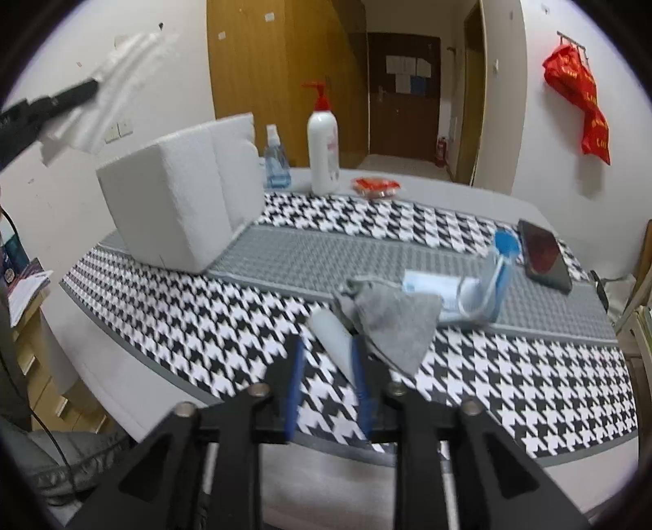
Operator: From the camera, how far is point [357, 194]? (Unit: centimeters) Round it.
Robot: Point [357, 194] is at a depth of 42 centimeters.
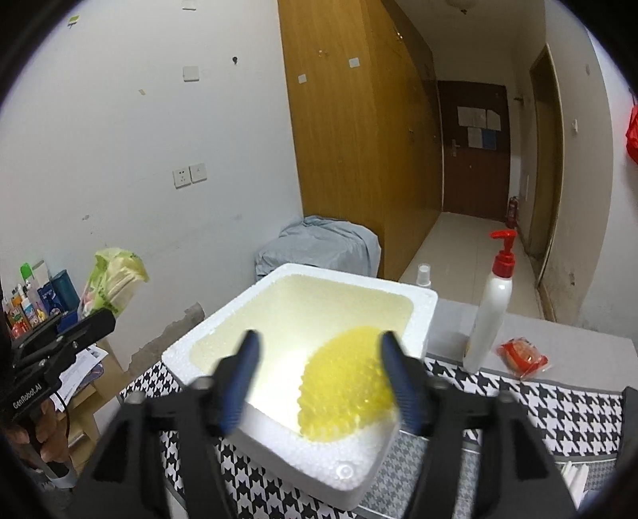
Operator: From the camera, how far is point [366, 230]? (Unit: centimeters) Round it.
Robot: Point [366, 230] is at a depth of 139 centimeters.
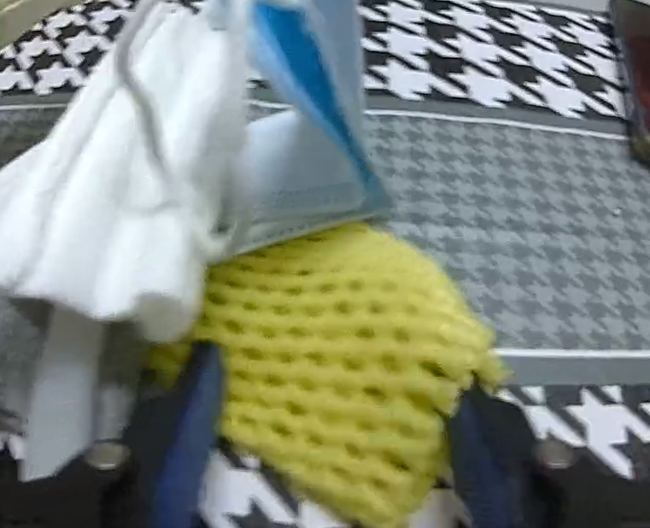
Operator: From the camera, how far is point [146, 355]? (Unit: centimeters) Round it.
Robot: Point [146, 355] is at a depth of 13 centimeters.
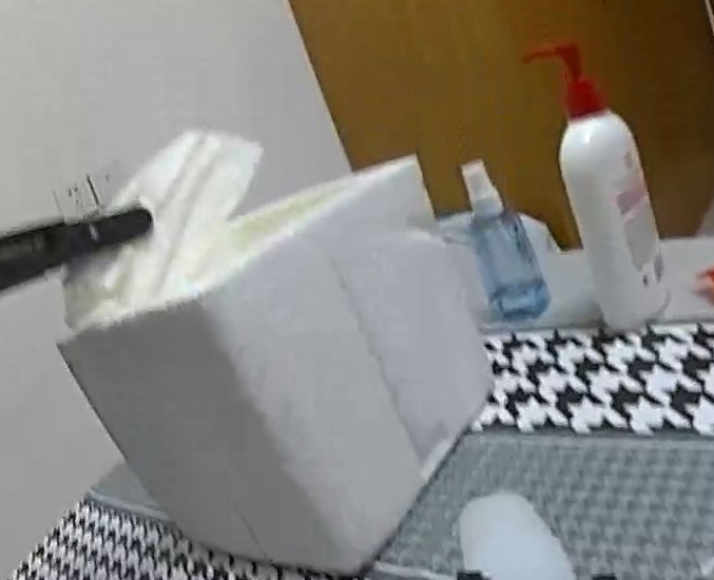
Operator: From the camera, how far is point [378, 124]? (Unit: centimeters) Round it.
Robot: Point [378, 124] is at a depth of 177 centimeters.
